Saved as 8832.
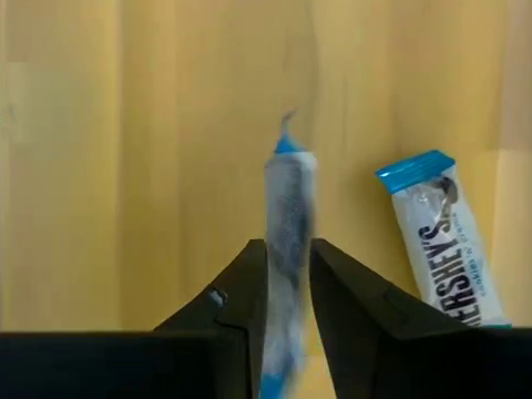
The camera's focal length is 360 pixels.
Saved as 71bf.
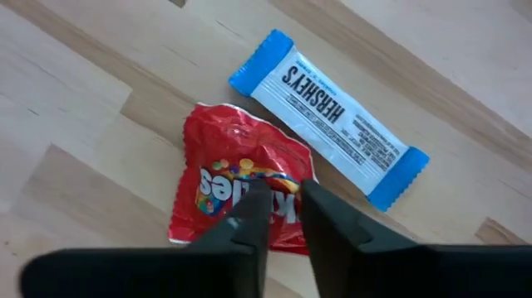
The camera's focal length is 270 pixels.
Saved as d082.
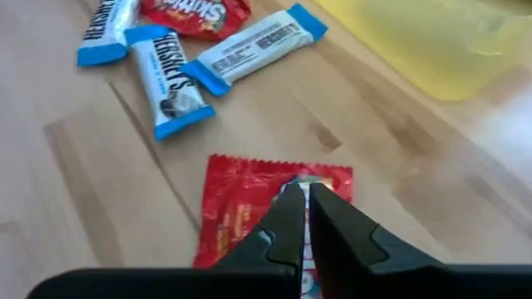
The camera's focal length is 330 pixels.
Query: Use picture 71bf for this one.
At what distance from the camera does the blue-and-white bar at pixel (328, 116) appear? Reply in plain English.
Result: The z-distance from the camera to the blue-and-white bar at pixel (328, 116) is 4.7 in.
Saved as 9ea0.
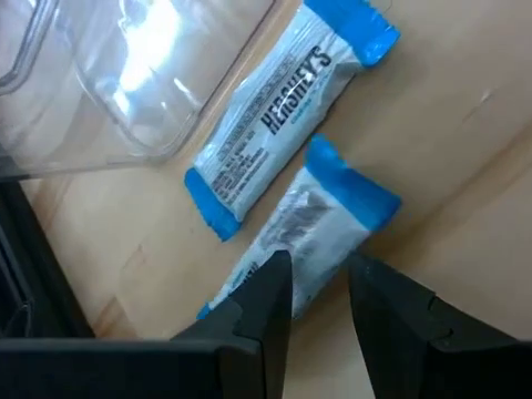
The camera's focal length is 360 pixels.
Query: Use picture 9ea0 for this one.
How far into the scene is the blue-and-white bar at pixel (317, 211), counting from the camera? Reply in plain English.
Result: Judging by eye, the blue-and-white bar at pixel (317, 211) is 4.3 in from the camera.
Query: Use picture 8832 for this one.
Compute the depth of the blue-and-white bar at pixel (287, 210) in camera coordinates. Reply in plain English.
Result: Seen from the camera, the blue-and-white bar at pixel (287, 210) lies at a depth of 4.7 in.
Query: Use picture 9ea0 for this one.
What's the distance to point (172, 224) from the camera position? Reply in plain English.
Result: The depth of point (172, 224) is 6.6 in.
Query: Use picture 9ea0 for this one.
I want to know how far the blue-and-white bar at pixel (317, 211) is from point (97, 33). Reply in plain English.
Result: The distance from the blue-and-white bar at pixel (317, 211) to point (97, 33) is 6.2 in.
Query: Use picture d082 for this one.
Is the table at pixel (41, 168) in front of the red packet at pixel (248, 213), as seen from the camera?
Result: no
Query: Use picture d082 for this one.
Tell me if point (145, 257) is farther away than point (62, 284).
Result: yes
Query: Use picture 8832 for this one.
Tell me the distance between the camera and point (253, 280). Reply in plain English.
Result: Point (253, 280) appears at a camera distance of 3.0 in.
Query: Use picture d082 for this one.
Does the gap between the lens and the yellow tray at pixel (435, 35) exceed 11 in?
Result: no
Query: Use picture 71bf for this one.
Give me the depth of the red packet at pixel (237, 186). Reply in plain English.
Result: The distance between the lens and the red packet at pixel (237, 186) is 4.3 in.
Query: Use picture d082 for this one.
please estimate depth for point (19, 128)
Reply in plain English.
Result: The camera is separated from point (19, 128) by 7.6 in.
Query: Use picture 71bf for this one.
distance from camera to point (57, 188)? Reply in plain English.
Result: Judging by eye, point (57, 188) is 5.2 in from the camera.
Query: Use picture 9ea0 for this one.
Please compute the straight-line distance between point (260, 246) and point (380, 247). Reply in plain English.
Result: In the real scene, point (260, 246) and point (380, 247) are separated by 1.6 in, point to point.
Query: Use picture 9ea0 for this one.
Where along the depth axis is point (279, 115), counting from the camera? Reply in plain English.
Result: The estimated depth of point (279, 115) from the camera is 4.7 in.
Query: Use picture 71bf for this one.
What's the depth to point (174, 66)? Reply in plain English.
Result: Measured from the camera, point (174, 66) is 5.0 in away.
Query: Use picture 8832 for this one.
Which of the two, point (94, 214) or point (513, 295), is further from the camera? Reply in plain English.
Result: Ranking point (94, 214) and point (513, 295) by depth, the farther comes out as point (513, 295).
